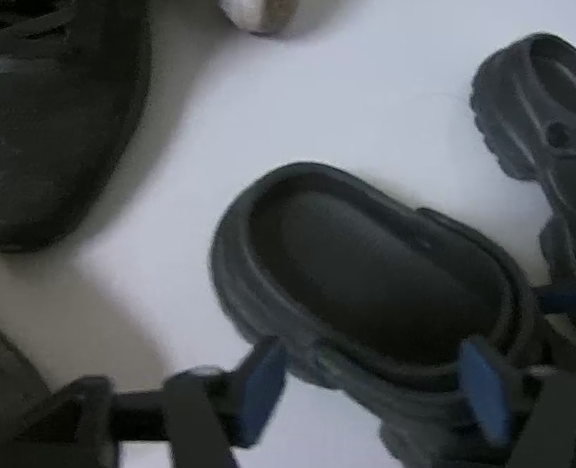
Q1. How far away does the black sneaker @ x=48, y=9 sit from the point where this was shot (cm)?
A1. 21.7

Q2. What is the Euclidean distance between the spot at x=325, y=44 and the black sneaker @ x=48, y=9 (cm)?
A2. 19.0

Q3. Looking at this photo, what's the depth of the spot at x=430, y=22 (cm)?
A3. 37.0

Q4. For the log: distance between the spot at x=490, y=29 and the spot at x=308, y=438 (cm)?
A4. 34.3

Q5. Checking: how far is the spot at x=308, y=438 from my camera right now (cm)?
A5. 25.3

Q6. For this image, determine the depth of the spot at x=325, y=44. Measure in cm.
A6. 33.9

